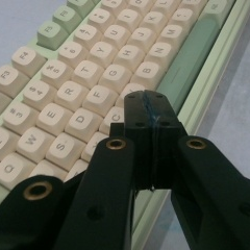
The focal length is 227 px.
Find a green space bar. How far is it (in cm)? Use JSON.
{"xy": [190, 57], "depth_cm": 14.3}
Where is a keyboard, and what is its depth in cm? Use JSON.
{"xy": [67, 78], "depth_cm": 14.9}
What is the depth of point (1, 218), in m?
0.053
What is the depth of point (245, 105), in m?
0.151
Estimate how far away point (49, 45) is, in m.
0.167
